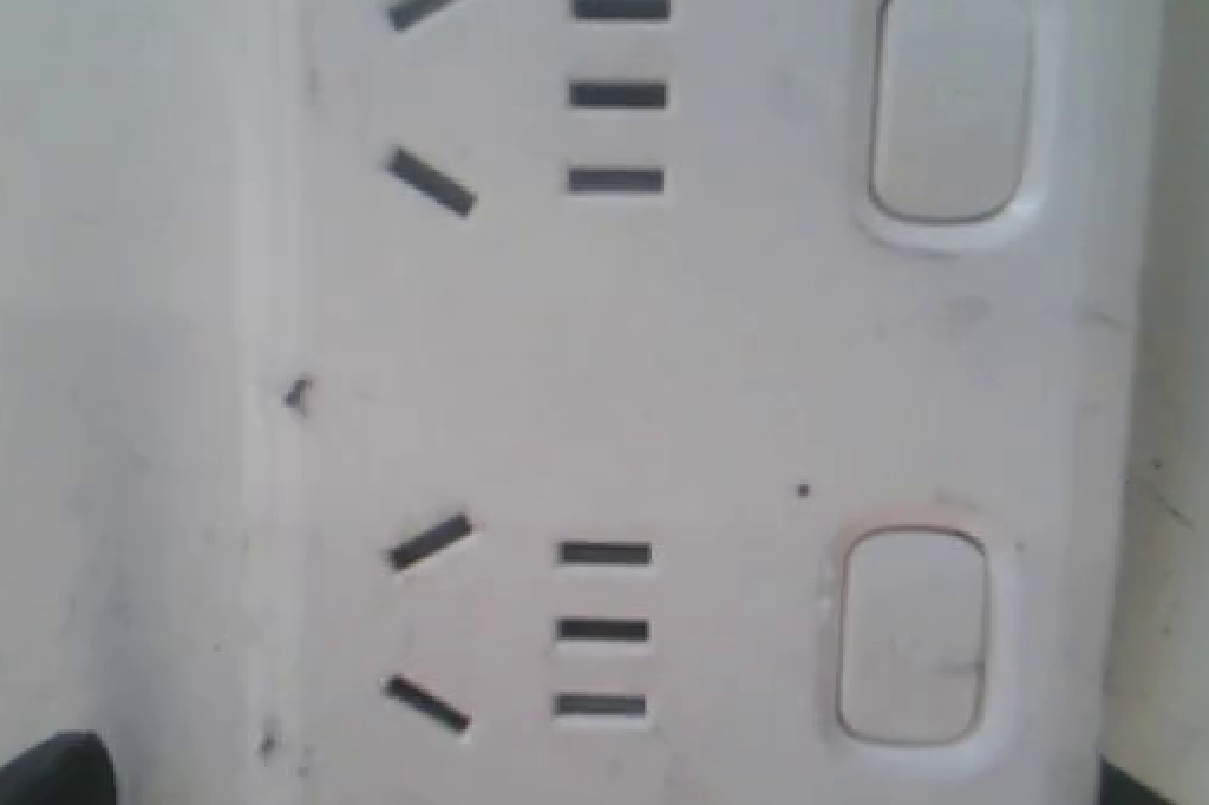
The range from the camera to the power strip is 9cm.
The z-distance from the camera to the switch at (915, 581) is 9cm.
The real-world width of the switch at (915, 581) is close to 1cm.
